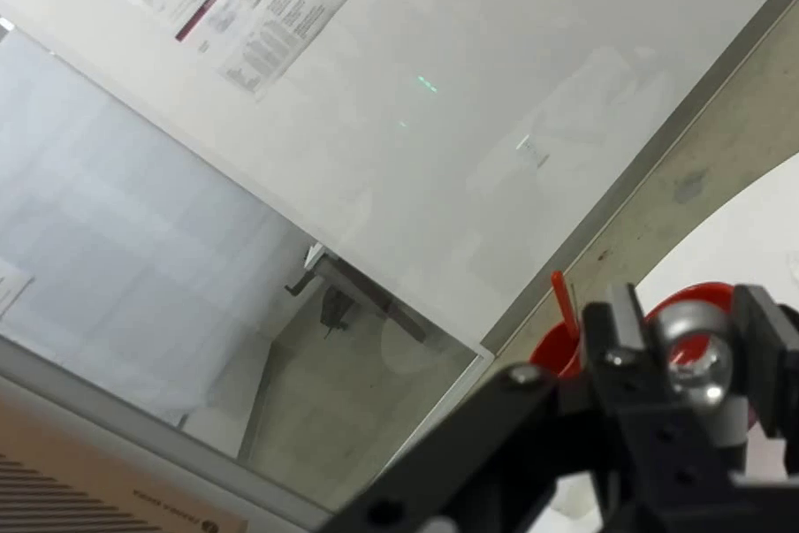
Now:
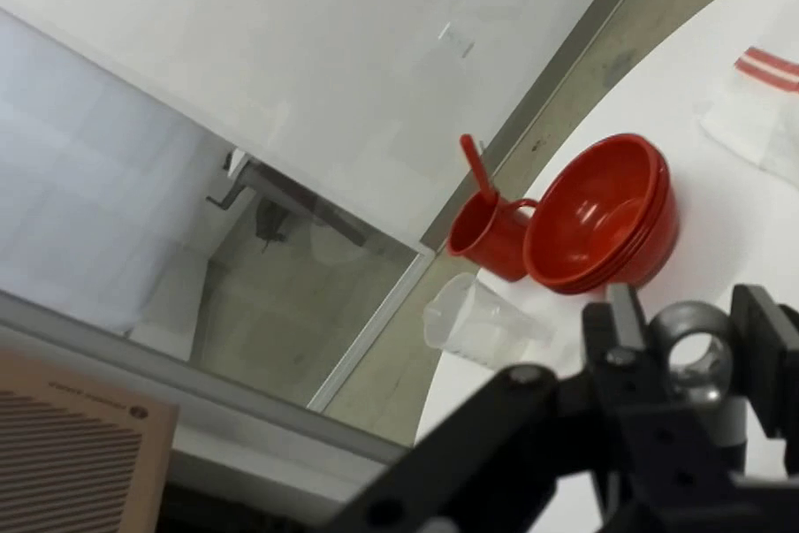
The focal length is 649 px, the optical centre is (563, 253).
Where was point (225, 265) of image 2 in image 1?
[292, 352]
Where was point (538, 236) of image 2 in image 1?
hidden
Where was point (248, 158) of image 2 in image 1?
[325, 251]
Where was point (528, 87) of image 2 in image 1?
[598, 198]
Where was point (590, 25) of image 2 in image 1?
[661, 142]
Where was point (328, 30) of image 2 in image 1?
[415, 138]
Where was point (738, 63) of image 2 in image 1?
out of view
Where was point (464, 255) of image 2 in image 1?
hidden
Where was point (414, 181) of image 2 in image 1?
[479, 282]
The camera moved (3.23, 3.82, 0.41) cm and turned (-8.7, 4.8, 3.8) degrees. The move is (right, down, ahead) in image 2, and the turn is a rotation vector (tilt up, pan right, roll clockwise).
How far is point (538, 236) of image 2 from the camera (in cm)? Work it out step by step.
In image 1: hidden, so can't triangulate
Depth by eye ~ 65.1 cm
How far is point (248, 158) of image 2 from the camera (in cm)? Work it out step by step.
In image 1: (325, 251)
Lens distortion: small
Corrected for the turn = (325, 251) rotated by (8.7, -4.8, -3.8) degrees = (255, 168)
Shift in y = 168 - 158 = 10 px
Pixels from centre = 168 - 253 = -85 px
Depth = (focal length * move down - pixels from centre * move ahead) / shift = (649 * 3.82 - (-85) * 0.41) / 10 = (2479.18 - (-34.85)) / 10 = 2514.03 / 10 = 251.4 cm
